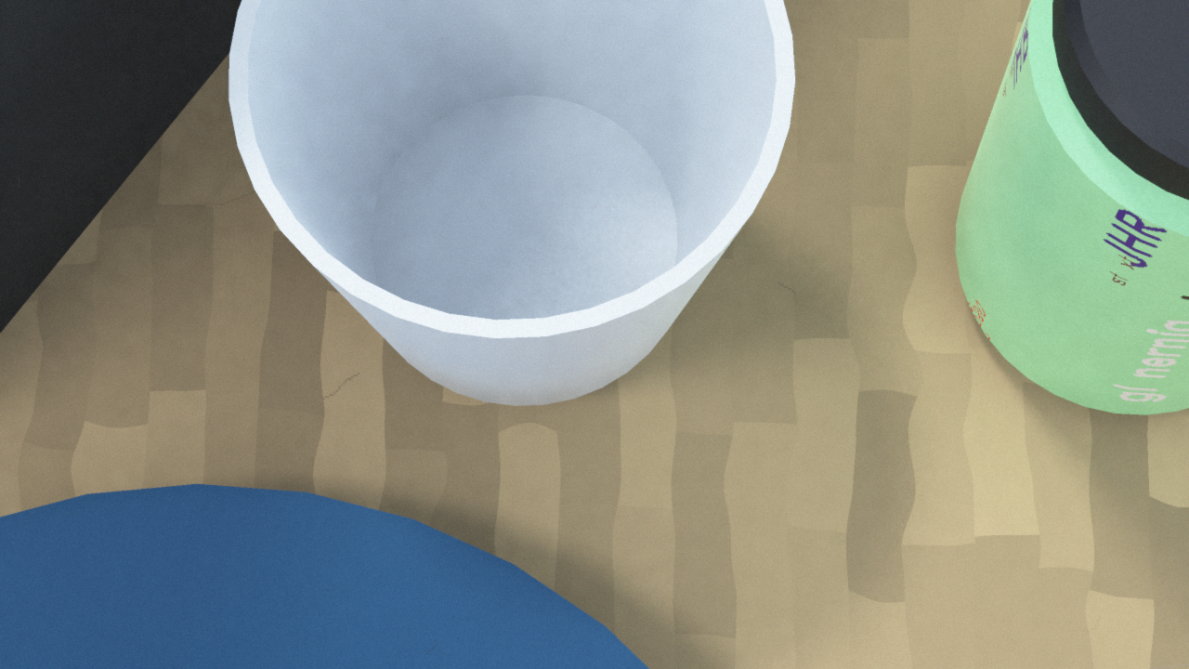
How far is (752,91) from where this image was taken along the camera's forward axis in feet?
1.519

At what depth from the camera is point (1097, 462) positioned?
514 millimetres

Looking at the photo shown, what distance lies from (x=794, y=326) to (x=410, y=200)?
76 mm

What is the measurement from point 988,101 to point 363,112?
0.399 feet

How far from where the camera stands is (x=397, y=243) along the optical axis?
1.717 feet

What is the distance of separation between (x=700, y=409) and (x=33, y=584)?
12.5cm

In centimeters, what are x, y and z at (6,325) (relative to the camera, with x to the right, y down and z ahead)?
(-11.0, -0.2, 52.2)

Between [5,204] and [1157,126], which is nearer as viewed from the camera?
[1157,126]

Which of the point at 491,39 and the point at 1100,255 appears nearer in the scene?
the point at 1100,255

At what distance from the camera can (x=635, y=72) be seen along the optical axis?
51.1cm

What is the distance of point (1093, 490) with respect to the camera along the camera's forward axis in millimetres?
513

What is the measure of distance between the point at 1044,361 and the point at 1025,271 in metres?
0.030

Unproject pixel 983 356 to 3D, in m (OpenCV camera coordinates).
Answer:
(0.073, 0.004, 0.521)

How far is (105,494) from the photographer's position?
488mm

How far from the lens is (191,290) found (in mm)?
525

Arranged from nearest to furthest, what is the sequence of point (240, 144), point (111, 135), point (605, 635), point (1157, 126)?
point (1157, 126) < point (240, 144) < point (605, 635) < point (111, 135)

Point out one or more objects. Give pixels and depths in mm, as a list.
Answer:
- cup [513,168]: 528 mm

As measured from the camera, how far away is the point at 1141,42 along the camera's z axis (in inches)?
16.19
